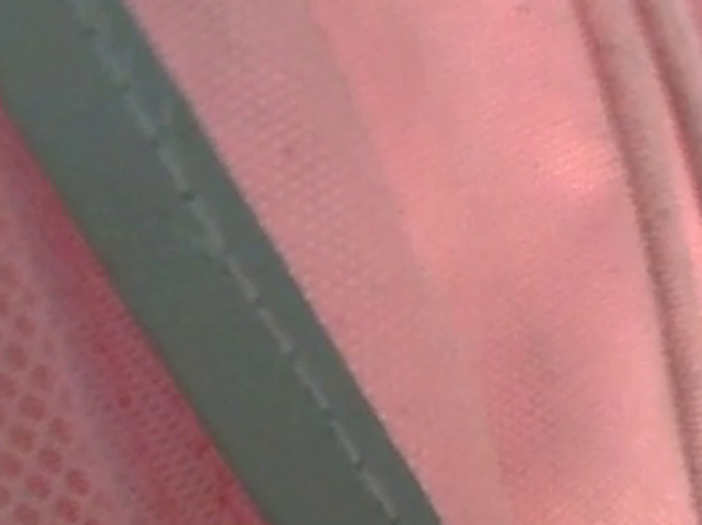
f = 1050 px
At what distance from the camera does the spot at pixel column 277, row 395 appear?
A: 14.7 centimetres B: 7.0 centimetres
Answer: B
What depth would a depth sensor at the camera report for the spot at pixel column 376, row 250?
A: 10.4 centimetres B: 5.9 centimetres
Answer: A
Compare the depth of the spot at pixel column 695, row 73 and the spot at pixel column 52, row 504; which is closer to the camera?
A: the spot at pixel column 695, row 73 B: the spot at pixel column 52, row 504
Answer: B
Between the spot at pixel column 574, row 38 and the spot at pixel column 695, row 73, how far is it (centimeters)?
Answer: 1.6 centimetres
